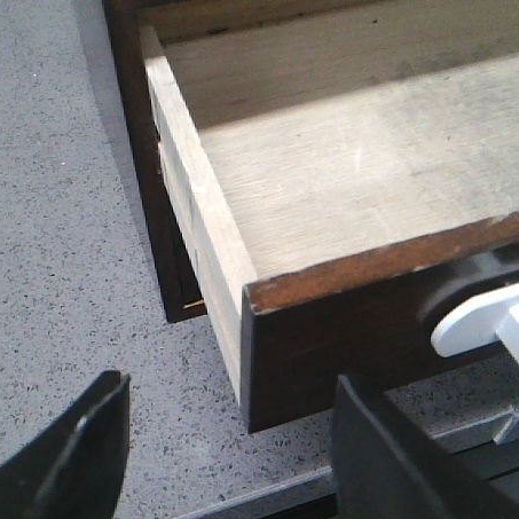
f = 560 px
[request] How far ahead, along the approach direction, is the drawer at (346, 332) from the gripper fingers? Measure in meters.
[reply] About 0.040 meters
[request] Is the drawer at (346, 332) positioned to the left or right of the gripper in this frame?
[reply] Right
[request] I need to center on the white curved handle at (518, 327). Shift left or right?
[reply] Right
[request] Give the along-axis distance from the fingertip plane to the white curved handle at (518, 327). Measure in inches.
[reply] About 1.8 inches
